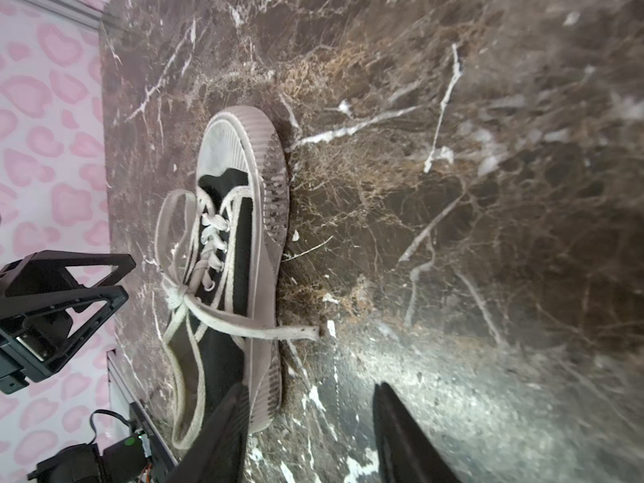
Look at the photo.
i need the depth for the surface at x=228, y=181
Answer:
19.5 centimeters
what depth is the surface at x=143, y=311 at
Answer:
47.0 centimeters
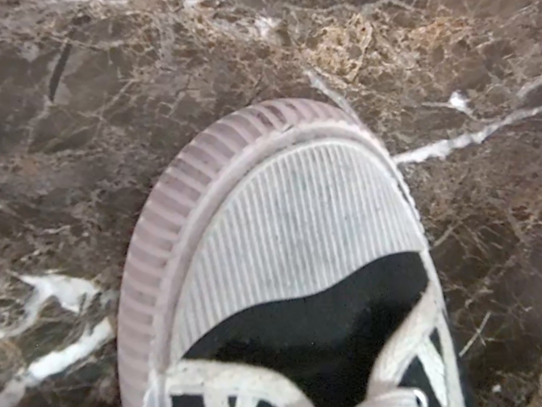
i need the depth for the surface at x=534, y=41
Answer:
22.1 centimeters
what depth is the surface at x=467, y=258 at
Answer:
20.9 centimeters
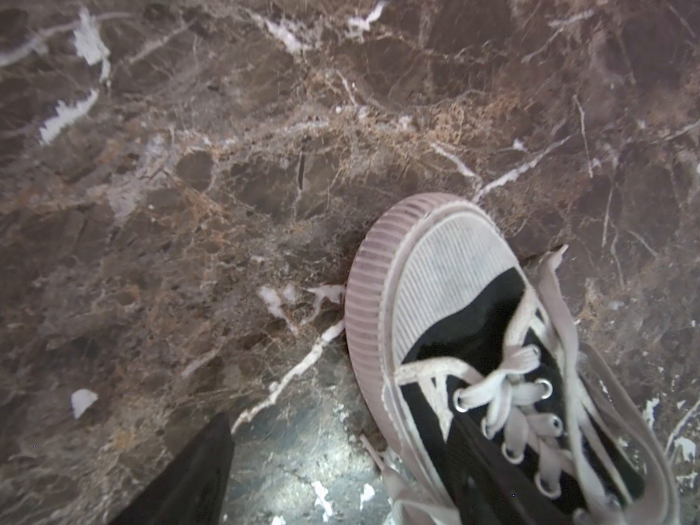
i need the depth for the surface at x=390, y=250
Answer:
12.7 centimeters
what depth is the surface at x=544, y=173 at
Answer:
20.2 centimeters
